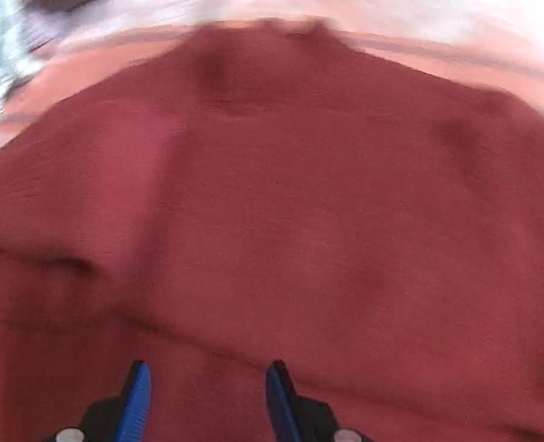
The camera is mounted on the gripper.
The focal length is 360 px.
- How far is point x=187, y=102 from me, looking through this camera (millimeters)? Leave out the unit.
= 234
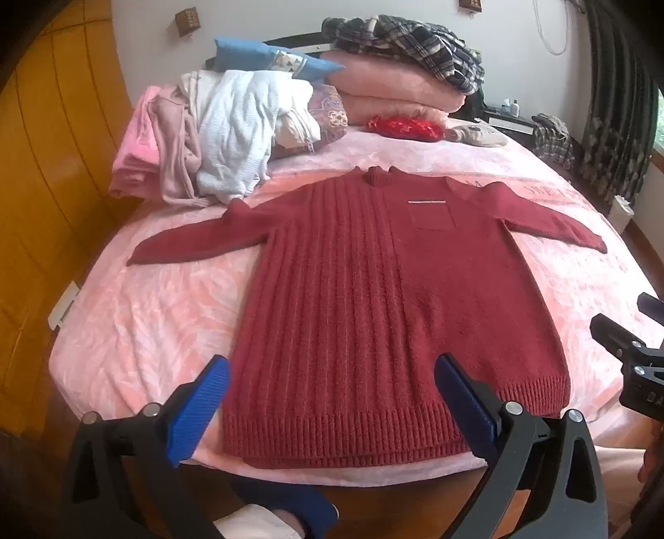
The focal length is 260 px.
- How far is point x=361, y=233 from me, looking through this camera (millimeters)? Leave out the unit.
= 447
